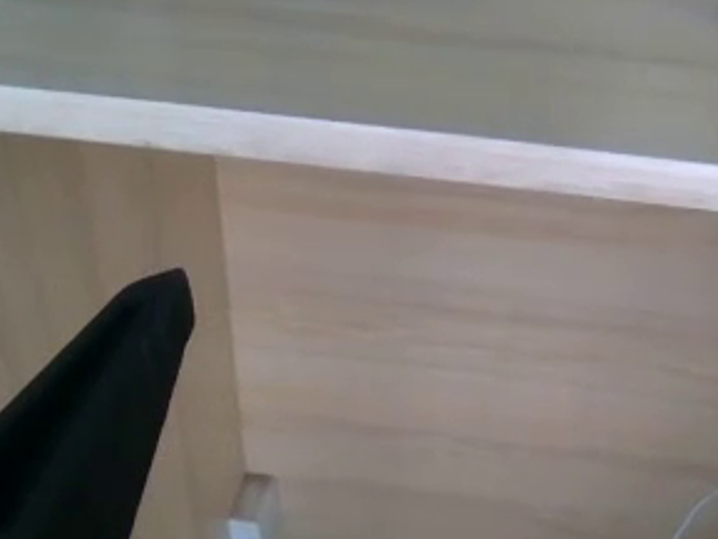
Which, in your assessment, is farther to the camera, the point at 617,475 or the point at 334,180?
the point at 617,475

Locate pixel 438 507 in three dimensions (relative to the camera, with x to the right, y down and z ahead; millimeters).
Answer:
(103, 318, 1042)

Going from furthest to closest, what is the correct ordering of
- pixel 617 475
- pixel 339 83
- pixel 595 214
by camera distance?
pixel 617 475, pixel 595 214, pixel 339 83

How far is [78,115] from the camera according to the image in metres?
0.29

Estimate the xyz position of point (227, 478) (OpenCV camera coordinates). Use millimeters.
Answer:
(-161, 257, 986)

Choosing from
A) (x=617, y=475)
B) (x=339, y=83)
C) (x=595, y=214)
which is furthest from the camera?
(x=617, y=475)

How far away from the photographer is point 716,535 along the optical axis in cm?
97.4

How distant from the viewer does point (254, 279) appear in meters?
0.89

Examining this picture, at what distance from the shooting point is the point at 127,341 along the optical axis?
0.367 feet

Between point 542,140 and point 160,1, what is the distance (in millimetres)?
210

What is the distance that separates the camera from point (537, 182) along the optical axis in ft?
0.90

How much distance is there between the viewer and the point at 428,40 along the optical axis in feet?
1.19

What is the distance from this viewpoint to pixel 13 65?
1.019 feet

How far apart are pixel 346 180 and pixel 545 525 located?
540 mm

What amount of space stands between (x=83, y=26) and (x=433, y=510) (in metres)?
0.84

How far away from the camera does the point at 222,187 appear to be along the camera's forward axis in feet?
2.72

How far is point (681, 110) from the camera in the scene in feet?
1.00

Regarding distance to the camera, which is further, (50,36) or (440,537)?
(440,537)

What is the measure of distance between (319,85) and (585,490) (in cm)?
81.4

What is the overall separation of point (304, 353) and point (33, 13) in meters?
0.61

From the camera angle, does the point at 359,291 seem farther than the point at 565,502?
No

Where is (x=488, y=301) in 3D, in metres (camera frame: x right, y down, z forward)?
(0.137, 0.037, 0.859)

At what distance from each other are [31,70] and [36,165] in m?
0.22
